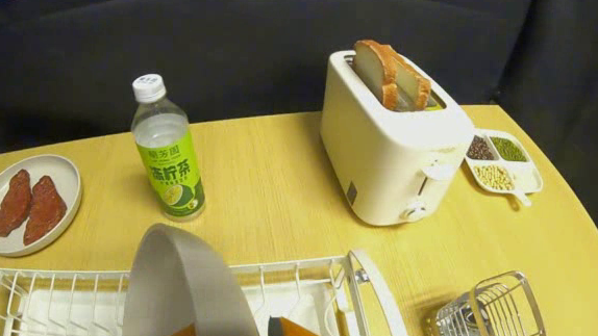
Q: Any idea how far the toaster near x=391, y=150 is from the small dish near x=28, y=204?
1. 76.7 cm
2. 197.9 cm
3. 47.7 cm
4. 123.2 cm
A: 3
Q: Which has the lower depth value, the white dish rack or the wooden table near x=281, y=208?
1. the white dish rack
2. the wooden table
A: 1
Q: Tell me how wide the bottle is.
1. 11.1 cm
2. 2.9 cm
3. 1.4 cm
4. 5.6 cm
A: 4
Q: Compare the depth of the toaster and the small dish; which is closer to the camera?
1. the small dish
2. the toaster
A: 2
